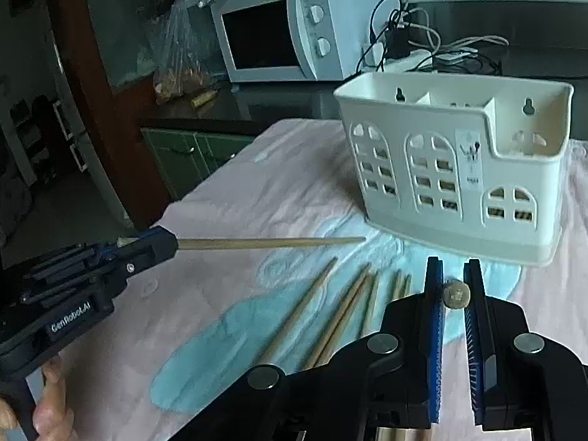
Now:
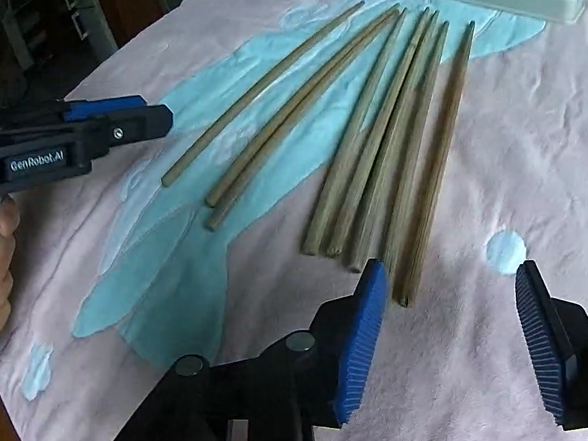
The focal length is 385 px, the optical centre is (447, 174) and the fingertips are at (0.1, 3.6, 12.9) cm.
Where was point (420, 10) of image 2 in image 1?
[393, 270]
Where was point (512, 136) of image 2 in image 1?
out of view
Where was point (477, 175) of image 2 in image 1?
out of view
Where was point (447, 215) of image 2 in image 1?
out of view
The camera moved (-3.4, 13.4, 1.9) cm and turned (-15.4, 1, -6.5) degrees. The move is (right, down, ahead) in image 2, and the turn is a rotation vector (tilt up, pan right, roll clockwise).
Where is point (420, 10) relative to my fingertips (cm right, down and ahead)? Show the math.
Same point in image 1: (393, 270)
Lens distortion: too large to triangulate
Depth by eye ≈ 32.0 cm
Right of the camera ≈ -2.4 cm
Down from the camera ≈ -14.5 cm
From the fingertips = (right, down, depth) − fingertips = (-2.4, -14.5, 32.0) − (0.1, 3.6, 12.9) = (-2.5, -18.1, 19.1) cm
Between the fingers? no
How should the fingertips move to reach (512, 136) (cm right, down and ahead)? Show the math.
Same point in image 1: out of view, so can't triangulate
Depth by eye ≈ 21.2 cm
Right of the camera = (x − centre x) × depth ÷ focal length = (512 − 447) × 21.2 ÷ 385 = 3.6 cm
Down from the camera = (y − centre y) × depth ÷ focal length = (136 − 174) × 21.2 ÷ 385 = -2.1 cm
From the fingertips = (right, down, depth) − fingertips = (3.6, -2.1, 21.2) − (0.1, 3.6, 12.9) = (3.5, -5.7, 8.3) cm
Between the fingers? no
